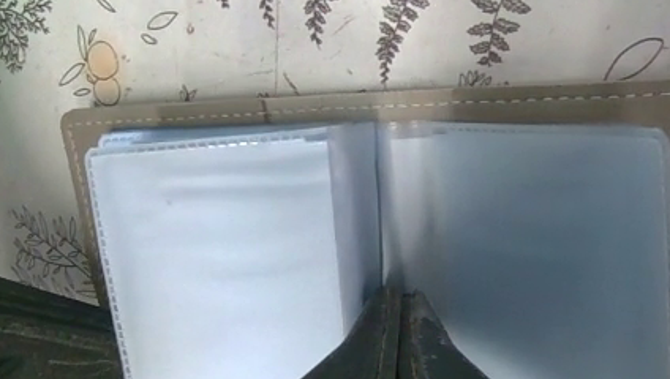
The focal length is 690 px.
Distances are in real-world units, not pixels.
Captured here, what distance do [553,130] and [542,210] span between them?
0.052 feet

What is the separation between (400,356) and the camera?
105 millimetres

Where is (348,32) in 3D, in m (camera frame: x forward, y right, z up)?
(0.149, 0.003, 0.034)

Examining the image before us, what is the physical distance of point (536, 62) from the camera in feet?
0.433

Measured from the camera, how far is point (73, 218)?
0.642ft

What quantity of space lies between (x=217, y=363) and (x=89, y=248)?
6.1cm

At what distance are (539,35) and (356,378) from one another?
0.252ft

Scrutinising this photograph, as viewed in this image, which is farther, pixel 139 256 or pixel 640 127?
pixel 139 256

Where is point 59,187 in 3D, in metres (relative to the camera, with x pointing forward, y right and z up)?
(0.196, -0.075, 0.000)

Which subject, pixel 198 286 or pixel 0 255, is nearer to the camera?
pixel 198 286

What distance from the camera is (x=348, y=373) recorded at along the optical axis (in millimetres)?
95

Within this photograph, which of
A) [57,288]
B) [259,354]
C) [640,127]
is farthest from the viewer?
[57,288]

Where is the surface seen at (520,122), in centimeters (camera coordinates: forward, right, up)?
(13.5, 3.7, 1.3)

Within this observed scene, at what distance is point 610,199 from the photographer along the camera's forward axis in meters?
0.125

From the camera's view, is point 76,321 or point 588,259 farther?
point 76,321

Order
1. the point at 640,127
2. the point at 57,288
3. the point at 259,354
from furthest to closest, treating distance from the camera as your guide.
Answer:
the point at 57,288, the point at 259,354, the point at 640,127

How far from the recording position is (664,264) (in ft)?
0.404

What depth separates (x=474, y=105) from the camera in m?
0.139

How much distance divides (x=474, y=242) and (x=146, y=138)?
7.6 cm

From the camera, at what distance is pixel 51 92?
0.629ft

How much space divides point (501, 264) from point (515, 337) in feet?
0.052

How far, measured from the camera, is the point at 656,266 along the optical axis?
0.124 metres

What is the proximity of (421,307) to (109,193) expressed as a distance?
74 millimetres
